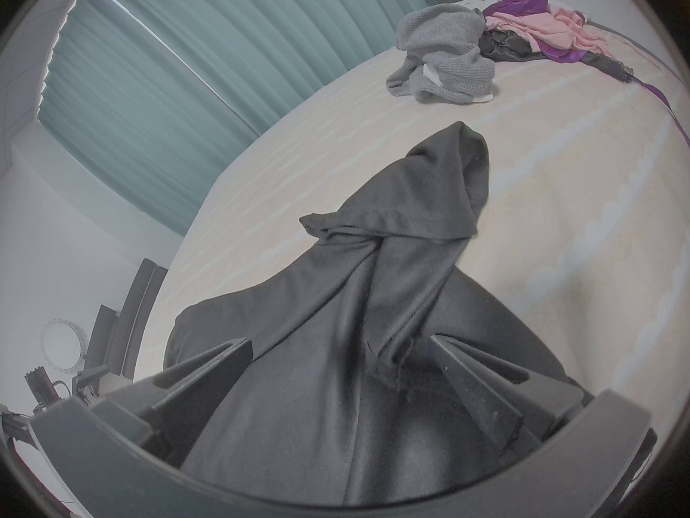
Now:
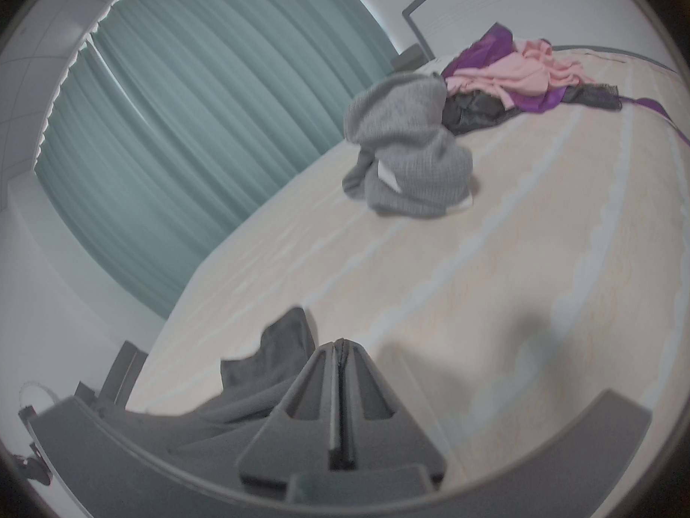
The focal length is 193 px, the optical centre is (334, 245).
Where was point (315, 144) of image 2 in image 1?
[344, 59]
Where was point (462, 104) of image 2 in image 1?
[496, 39]
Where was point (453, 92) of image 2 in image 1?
[491, 28]
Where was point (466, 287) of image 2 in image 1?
[484, 134]
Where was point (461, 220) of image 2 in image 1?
[483, 106]
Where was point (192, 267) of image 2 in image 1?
[210, 183]
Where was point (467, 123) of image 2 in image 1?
[498, 53]
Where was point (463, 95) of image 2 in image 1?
[498, 32]
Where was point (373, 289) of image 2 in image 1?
[419, 138]
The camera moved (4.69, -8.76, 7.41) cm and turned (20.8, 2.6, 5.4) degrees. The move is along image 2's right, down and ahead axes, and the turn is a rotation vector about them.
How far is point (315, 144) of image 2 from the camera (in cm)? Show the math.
Same point in image 1: (344, 59)
Lens distortion: too large to triangulate
Estimated depth ≈ 124.0 cm
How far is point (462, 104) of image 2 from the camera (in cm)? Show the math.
Same point in image 1: (496, 39)
Lens distortion: too large to triangulate
Estimated depth ≈ 22.8 cm
